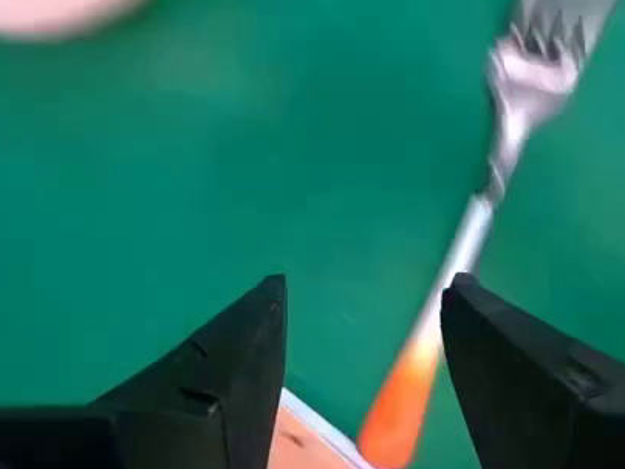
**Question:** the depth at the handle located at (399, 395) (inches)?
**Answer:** 7.3

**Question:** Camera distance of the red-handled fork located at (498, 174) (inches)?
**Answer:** 6.2

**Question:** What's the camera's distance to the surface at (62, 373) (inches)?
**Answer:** 8.0

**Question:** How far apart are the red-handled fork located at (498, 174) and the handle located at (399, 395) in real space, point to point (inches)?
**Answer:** 3.4

